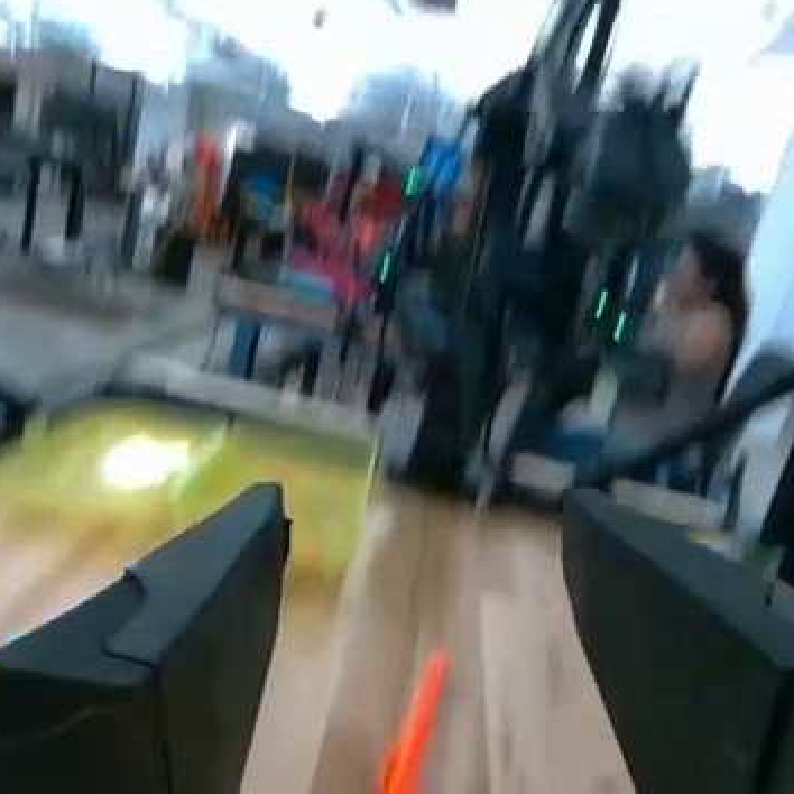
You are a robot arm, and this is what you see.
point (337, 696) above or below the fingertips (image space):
below
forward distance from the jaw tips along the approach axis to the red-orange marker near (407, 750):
19 cm
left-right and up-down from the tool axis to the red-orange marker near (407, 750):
right: 1 cm, down: 24 cm
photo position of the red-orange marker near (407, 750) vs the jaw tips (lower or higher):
lower
